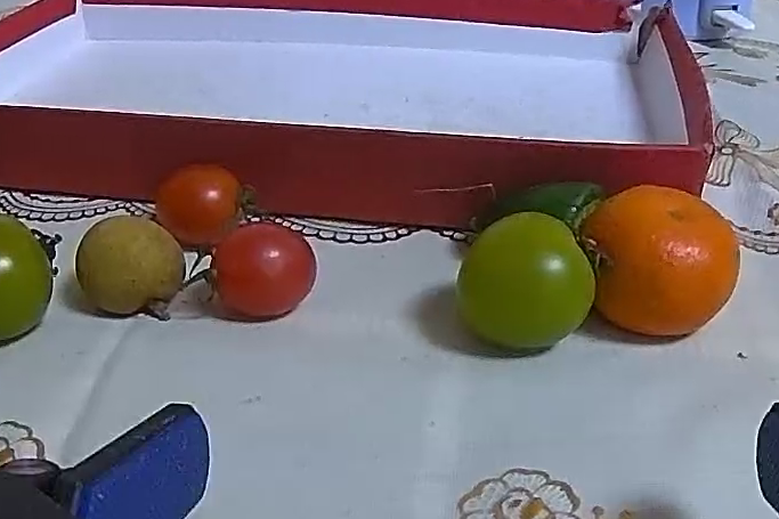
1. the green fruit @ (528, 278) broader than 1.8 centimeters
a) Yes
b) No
a
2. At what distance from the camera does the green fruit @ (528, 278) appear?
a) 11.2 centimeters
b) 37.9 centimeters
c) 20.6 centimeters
c
